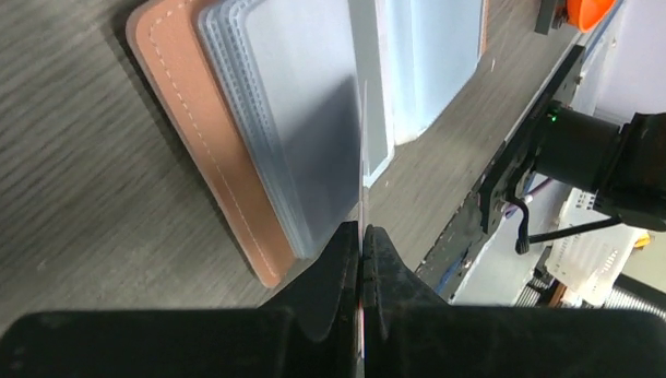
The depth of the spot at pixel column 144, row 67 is 98 mm.
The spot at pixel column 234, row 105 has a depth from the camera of 116 mm.
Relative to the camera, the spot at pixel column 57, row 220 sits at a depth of 101 mm.
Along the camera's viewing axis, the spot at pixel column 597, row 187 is 368 mm out.
